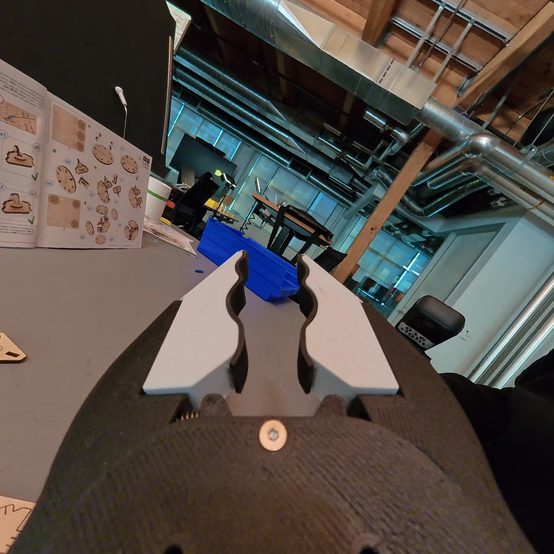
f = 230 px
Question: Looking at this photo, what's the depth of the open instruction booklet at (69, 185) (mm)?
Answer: 287mm.

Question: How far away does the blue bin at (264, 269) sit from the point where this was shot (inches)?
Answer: 23.6in.

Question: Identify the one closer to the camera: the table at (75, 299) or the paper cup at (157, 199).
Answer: The table.

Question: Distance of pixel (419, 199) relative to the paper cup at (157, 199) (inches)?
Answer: 170.1in.

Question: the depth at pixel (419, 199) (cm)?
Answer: 385.0cm.

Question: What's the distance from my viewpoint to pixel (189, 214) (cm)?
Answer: 262.4cm.

